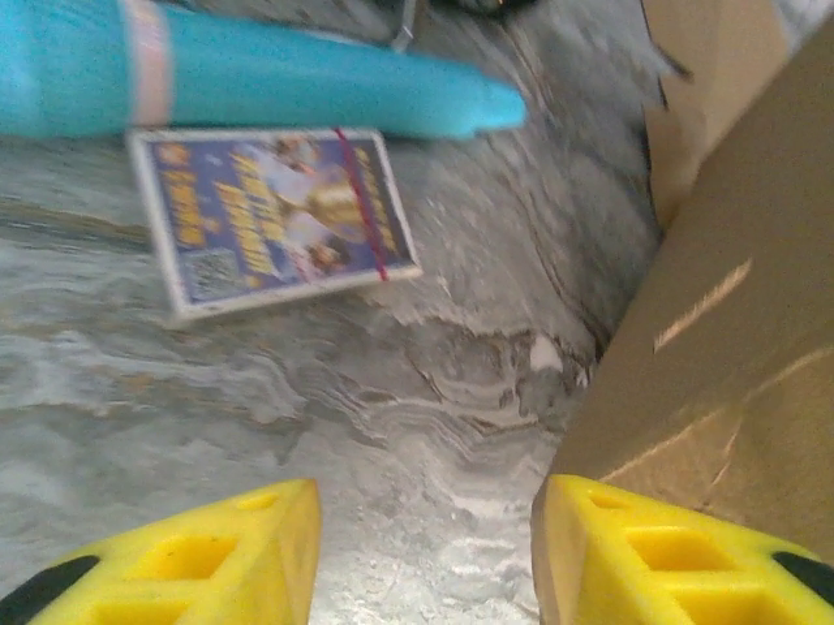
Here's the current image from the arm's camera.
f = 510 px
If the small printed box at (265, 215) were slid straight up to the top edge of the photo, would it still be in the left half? Yes
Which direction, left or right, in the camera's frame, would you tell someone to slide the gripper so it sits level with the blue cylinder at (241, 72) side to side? Left
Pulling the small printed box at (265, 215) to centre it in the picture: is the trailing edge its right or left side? Left
